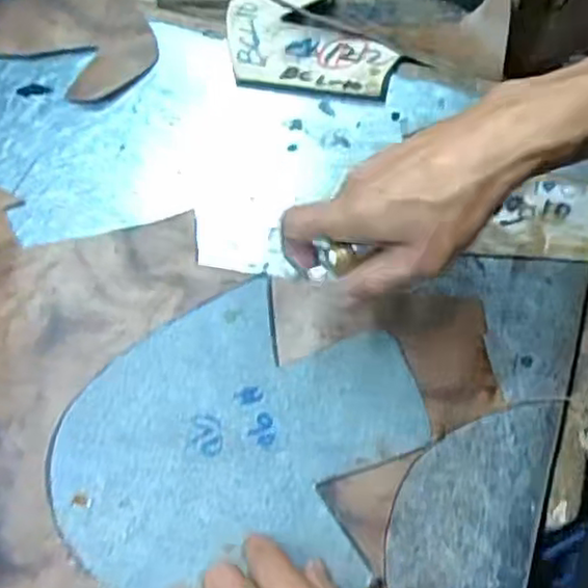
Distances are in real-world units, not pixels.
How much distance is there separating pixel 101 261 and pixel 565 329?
319mm

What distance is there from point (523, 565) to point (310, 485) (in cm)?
13.2

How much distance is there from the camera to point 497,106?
34.9 centimetres

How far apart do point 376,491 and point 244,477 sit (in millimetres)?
81

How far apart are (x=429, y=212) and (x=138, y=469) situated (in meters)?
0.23

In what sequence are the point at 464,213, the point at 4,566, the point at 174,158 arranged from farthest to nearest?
the point at 174,158
the point at 4,566
the point at 464,213

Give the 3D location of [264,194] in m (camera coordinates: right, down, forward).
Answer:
(-0.022, -0.072, 0.515)

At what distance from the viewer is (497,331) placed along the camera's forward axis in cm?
46.2

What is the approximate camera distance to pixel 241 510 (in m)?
0.42

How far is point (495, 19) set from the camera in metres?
0.62

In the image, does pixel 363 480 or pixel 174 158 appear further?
pixel 174 158

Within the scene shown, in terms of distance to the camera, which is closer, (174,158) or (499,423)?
(499,423)

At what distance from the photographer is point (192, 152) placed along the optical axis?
0.54 metres

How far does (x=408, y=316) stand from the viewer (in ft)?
1.51

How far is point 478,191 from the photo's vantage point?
13.74 inches

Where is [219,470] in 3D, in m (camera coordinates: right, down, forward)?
(-0.045, 0.108, 0.428)

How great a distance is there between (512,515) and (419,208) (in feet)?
0.65

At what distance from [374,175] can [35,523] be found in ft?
0.93

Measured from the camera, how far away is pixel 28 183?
526mm

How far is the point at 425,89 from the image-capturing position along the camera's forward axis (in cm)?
54.7

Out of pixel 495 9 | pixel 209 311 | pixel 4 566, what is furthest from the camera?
pixel 495 9

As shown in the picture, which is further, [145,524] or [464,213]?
[145,524]

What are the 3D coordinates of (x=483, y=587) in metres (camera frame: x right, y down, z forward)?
(0.109, 0.168, 0.398)
